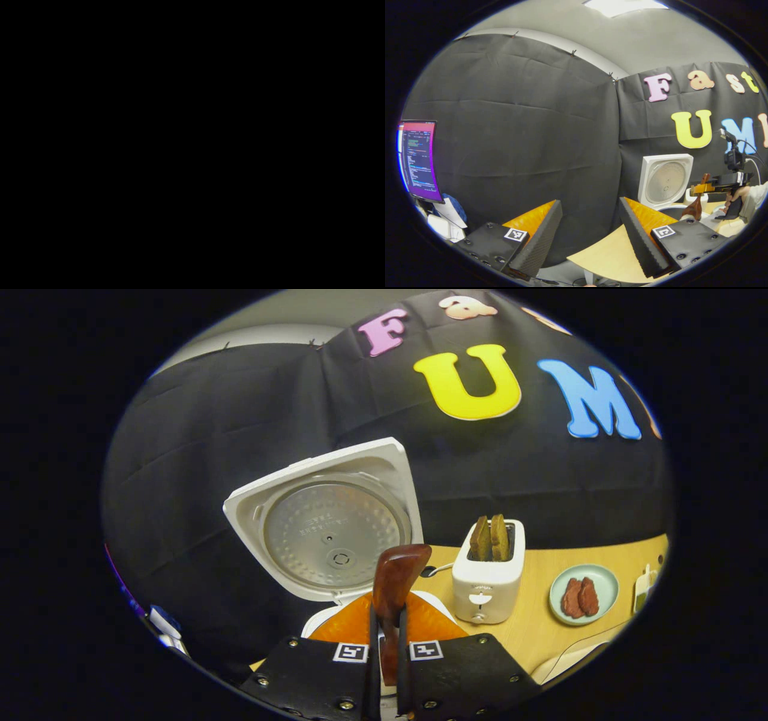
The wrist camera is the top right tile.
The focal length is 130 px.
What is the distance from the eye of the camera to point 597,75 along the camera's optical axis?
1.137 metres

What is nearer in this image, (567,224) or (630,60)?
(567,224)

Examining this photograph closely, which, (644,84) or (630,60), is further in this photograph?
(630,60)

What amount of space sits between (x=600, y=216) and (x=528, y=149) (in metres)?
0.907

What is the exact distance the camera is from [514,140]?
600 millimetres

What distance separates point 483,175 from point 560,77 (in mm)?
864

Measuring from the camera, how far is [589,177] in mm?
949

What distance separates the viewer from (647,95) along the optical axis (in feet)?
3.359

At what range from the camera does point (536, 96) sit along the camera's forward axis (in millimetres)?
687

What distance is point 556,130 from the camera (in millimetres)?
785

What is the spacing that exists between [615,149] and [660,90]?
808 mm

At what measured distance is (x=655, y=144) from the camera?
932 millimetres

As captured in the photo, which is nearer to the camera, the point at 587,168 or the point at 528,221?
the point at 528,221

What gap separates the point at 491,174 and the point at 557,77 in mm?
815

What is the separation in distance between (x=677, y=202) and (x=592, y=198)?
0.706 m

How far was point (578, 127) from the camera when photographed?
91.3cm

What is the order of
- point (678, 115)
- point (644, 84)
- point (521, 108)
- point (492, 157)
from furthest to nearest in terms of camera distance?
1. point (644, 84)
2. point (678, 115)
3. point (521, 108)
4. point (492, 157)

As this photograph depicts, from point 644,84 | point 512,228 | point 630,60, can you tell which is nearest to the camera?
point 512,228

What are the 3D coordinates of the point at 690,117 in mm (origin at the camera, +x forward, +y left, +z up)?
(684, -885, 242)

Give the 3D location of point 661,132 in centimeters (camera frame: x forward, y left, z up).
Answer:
(90.0, -70.7, 10.5)

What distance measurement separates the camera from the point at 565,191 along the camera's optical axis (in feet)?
2.633

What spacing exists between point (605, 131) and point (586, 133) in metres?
0.232

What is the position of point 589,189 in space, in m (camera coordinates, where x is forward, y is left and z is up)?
(0.937, -0.094, -0.407)
